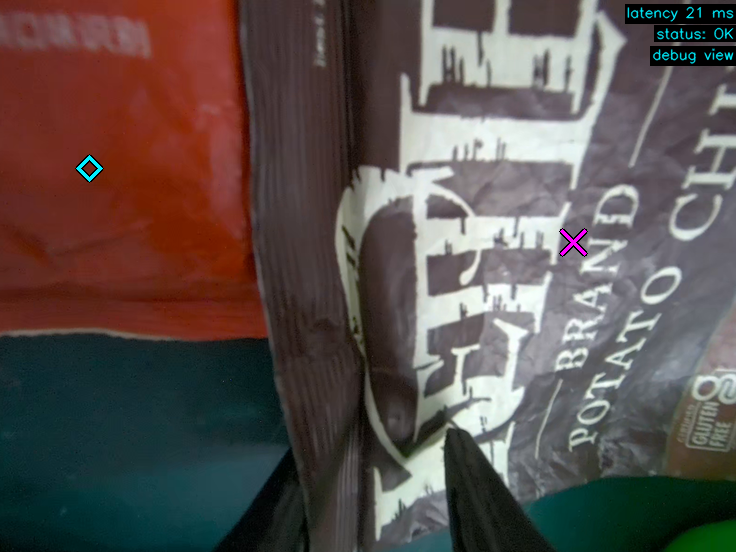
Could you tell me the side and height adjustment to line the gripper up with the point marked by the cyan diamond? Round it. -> You'd go 5 centimetres left and 8 centimetres up.
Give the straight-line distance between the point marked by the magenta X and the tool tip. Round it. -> About 8 centimetres straight-line.
